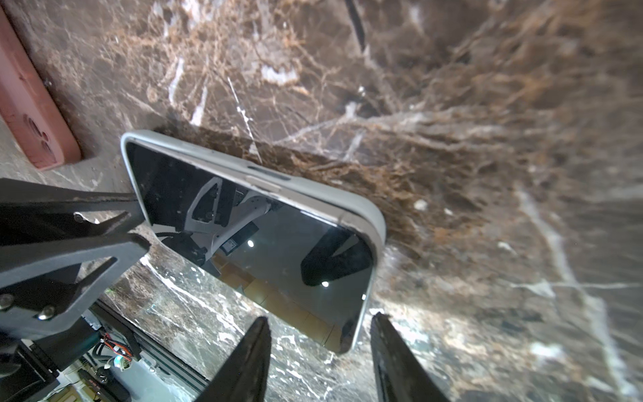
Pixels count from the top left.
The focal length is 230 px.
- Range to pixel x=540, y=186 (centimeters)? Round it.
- Its depth is about 6 cm.
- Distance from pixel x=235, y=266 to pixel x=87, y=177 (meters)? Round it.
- Best guess: 0.17 m.
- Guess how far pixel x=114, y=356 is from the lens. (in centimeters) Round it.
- Somewhere near 36 cm.
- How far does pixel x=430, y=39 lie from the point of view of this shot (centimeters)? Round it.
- I'd say 6 cm.
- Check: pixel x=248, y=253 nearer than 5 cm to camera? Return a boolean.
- false
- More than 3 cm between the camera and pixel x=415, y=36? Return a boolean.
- true
